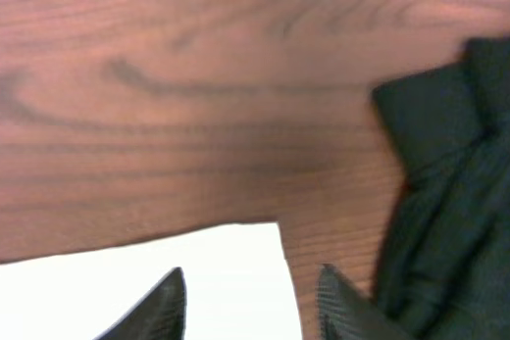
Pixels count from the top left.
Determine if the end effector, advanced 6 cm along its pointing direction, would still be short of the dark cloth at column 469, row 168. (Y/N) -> Y.
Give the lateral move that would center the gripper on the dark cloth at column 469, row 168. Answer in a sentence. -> That's 14 cm right.
